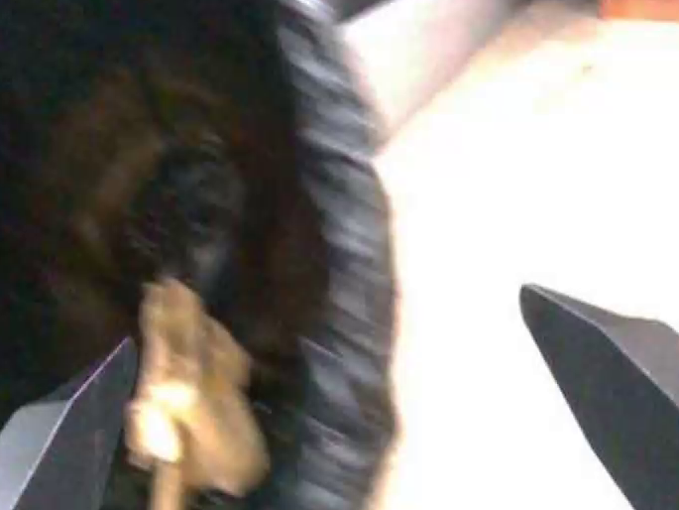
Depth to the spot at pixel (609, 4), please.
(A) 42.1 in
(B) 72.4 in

A

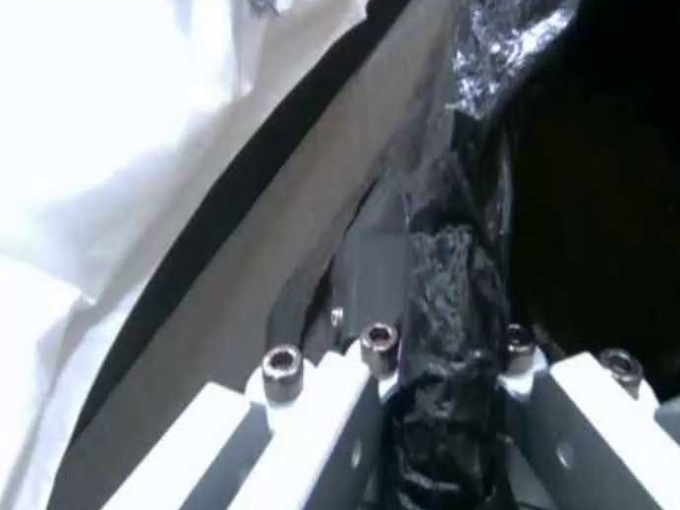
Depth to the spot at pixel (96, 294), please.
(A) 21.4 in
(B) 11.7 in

B

